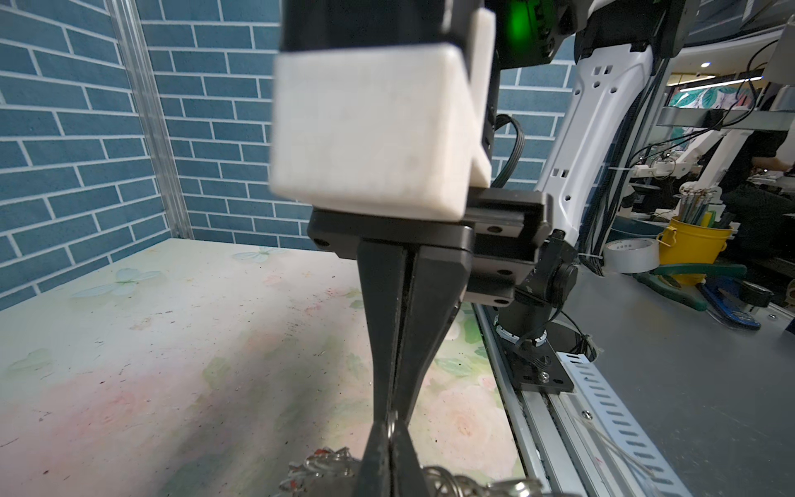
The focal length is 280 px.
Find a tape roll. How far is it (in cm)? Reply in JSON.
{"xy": [633, 254], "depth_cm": 59.5}
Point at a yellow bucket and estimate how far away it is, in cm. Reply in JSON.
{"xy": [691, 244], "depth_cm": 56.8}
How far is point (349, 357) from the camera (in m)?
0.362
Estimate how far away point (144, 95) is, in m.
0.601
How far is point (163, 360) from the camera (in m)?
0.342
